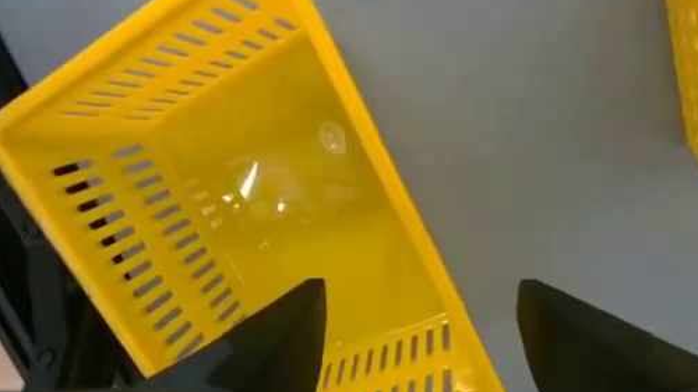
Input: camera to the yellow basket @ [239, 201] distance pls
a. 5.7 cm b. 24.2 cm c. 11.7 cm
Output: b
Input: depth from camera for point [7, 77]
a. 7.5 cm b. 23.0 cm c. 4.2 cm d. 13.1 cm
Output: b
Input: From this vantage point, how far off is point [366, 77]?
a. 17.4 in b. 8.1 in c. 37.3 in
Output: b
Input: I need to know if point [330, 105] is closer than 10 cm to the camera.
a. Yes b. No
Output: b
